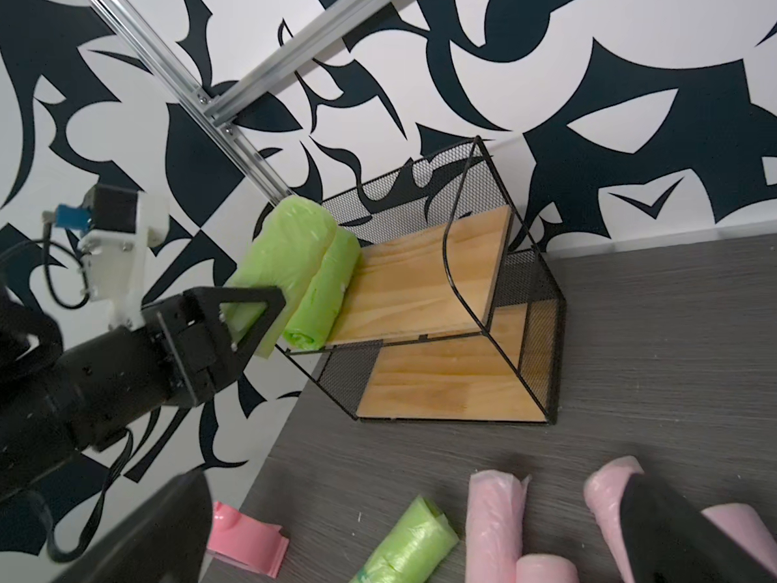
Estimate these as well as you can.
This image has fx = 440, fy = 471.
Which direction, left or right, do you sweep the outermost green roll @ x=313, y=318 to get it closer to the gripper, as the camera sees it?
A. left B. right
B
If this photo were mirrored horizontally, on which side of the gripper would the outermost green roll appear, right or left?
A. left B. right
B
